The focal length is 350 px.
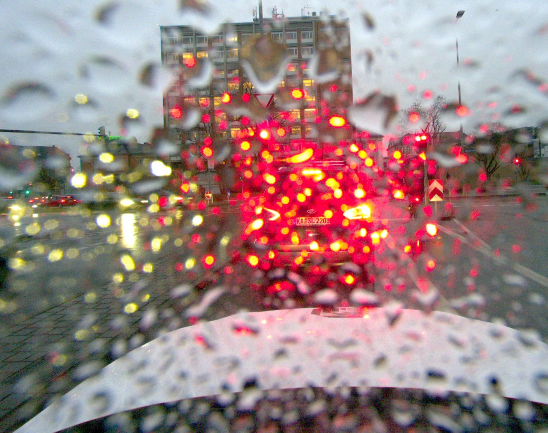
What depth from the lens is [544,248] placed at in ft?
20.7

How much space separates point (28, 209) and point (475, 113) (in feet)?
39.5

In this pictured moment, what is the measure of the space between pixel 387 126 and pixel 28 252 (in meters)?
12.9

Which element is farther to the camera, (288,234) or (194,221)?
(194,221)

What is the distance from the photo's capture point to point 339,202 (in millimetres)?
4822

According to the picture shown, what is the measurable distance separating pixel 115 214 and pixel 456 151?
184 ft

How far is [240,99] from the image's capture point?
1257 centimetres

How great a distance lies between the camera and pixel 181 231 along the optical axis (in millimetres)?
29918

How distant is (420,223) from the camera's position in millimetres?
11777

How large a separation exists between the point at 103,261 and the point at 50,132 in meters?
20.8

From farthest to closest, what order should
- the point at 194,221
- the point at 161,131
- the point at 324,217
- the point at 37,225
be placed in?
1. the point at 161,131
2. the point at 194,221
3. the point at 37,225
4. the point at 324,217

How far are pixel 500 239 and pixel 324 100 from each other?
7.80m

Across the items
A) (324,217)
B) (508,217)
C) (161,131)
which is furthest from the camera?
(161,131)

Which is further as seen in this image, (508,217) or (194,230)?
(194,230)

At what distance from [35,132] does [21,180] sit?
59631 millimetres

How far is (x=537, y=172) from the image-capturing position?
4714 cm

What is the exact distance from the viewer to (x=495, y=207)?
13175mm

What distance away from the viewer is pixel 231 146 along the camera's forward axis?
12896 millimetres

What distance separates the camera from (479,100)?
12.9 metres

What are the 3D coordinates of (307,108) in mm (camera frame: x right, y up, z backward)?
(1284, 3975, -12612)

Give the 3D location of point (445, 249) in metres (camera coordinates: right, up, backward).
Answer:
(6.04, -1.20, -11.47)

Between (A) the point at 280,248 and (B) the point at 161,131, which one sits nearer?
(A) the point at 280,248

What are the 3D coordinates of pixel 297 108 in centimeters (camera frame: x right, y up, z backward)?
(93, 394, -1253)
